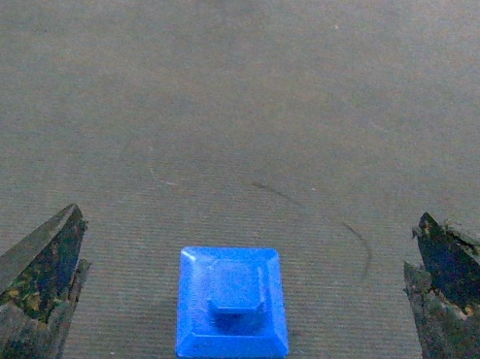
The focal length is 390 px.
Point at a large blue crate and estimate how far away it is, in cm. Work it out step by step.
Location: (229, 304)
Opposite edges: (178, 302), (283, 304)
Apparent size = √((283 - 178)² + (304 - 302)²) = 105 px
Actual size ≈ 4.5 cm
Depth = focal length · actual size / apparent size = 390 · 4.5 / 105 = 16.7 cm
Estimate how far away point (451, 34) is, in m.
0.47
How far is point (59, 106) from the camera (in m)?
0.34
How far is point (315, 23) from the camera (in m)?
0.46
